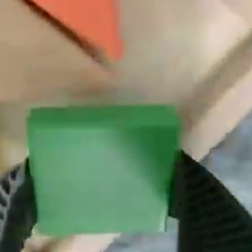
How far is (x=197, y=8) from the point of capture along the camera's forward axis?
0.352 feet

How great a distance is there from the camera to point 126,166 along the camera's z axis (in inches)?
4.49

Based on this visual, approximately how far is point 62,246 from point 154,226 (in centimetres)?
3.5

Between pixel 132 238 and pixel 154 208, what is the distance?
0.094 ft

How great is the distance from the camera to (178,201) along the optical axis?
10.8 centimetres

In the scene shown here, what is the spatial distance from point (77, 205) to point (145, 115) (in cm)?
3.2

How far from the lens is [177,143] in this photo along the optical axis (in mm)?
111

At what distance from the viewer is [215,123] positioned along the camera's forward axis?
0.393 feet

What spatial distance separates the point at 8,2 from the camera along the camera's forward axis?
0.097 meters

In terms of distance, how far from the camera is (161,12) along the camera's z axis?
10.7cm

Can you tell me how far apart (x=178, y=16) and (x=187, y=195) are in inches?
1.73

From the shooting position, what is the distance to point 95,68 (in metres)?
0.109

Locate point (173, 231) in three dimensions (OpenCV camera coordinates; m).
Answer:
(0.015, 0.035, 0.146)

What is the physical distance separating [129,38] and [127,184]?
0.038m

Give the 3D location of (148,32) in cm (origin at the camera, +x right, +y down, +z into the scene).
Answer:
(0.6, -2.3, 11.0)

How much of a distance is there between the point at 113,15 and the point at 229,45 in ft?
0.106

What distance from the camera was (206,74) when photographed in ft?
0.386

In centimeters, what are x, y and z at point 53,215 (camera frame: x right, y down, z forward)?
(-2.0, 2.5, 12.1)
